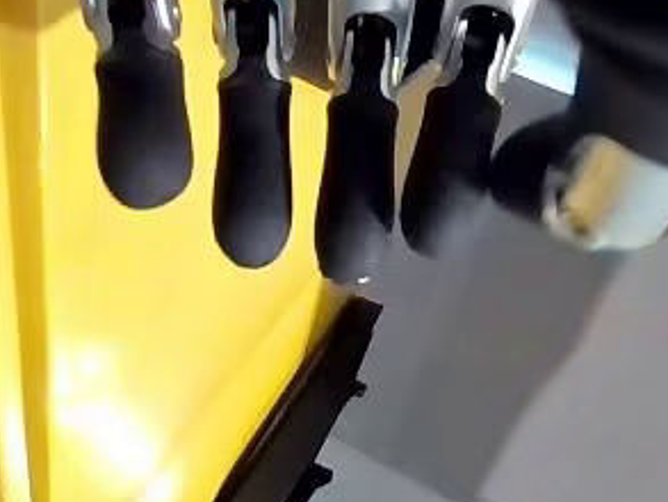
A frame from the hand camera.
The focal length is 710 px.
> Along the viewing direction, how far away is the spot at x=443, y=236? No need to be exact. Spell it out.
Twelve centimetres.
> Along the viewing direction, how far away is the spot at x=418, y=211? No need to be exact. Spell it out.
Twelve centimetres.
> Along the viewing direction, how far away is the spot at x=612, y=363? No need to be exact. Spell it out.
One hundred centimetres.
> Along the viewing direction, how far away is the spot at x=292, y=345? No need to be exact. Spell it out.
Fifty-two centimetres.
